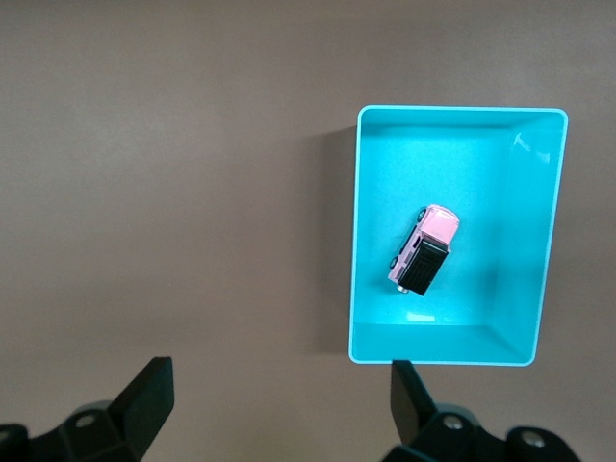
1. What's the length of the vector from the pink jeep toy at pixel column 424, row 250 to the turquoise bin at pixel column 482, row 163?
Straight line: 151 mm.
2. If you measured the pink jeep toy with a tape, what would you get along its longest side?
Around 129 mm long.
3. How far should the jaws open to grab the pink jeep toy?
I'd estimate 54 mm.
